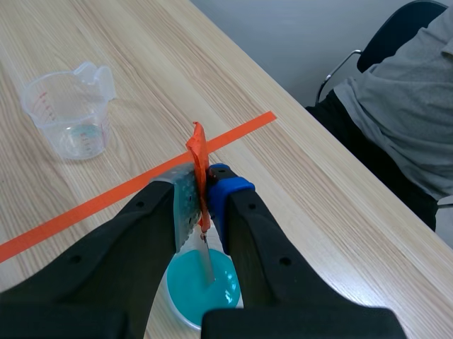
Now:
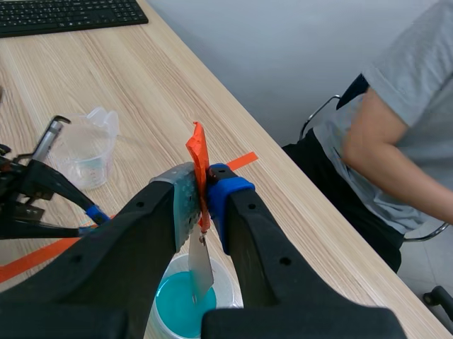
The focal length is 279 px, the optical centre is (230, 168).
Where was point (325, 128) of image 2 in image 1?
[349, 88]
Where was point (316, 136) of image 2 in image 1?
[340, 99]
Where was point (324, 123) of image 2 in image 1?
[347, 84]
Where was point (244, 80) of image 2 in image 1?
[253, 41]
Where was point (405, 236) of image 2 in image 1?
[439, 203]
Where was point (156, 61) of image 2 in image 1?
[153, 16]
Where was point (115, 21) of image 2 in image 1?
out of view
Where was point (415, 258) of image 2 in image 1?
[441, 226]
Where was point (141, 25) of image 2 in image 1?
out of view
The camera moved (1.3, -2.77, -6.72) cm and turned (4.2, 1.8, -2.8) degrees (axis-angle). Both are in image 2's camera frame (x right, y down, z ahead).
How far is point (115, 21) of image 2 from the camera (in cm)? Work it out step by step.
In image 1: out of view, so can't triangulate
Depth ≈ 69.3 cm
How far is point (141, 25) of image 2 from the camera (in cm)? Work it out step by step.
In image 1: out of view, so can't triangulate
Depth ≈ 73.0 cm
